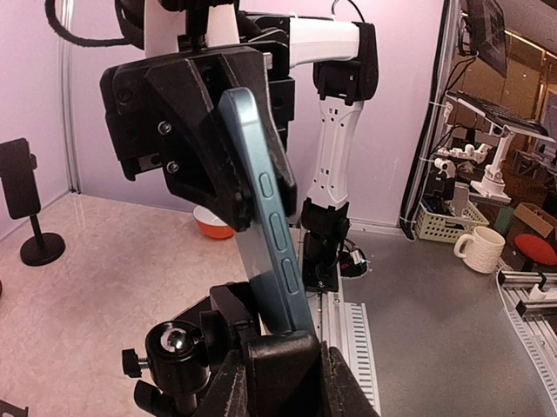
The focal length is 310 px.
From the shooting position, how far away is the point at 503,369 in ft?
1.249

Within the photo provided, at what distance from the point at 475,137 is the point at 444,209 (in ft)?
0.752

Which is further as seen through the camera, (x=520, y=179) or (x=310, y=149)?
(x=520, y=179)

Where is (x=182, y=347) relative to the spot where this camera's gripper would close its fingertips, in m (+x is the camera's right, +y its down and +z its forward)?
(-0.041, 0.006, 0.020)

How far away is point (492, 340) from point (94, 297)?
73.2cm

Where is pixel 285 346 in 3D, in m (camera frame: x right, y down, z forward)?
(0.002, 0.040, 0.083)

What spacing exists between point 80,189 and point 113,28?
52.6 cm

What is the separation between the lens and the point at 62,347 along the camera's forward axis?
1.147 feet

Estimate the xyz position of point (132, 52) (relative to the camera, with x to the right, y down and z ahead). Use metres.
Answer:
(-0.385, -0.411, 0.671)

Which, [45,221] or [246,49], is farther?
[45,221]

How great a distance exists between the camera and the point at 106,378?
329 mm

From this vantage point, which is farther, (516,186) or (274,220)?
(516,186)

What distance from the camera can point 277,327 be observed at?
0.353 ft

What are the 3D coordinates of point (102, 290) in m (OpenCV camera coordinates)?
(-0.319, 0.147, 0.478)

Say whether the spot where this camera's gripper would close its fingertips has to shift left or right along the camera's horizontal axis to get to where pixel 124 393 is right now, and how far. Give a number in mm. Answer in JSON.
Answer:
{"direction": "left", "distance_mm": 204}

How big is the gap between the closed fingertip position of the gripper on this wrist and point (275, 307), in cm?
1.9

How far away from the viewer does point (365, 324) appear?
0.485 m

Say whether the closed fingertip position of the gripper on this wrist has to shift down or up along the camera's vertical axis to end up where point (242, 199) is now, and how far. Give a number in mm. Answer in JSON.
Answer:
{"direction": "up", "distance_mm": 54}

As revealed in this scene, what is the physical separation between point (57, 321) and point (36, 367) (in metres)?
0.098

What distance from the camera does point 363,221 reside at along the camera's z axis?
0.821 meters

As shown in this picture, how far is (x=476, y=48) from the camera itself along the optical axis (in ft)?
1.515

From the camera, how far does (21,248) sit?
0.509 m

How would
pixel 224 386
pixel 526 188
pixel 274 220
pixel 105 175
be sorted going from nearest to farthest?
1. pixel 224 386
2. pixel 274 220
3. pixel 105 175
4. pixel 526 188

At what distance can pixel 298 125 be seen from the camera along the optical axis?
0.732 metres

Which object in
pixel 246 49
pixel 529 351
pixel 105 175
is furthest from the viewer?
pixel 105 175

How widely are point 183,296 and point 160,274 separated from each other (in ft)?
0.256

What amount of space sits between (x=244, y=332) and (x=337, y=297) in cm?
47.1
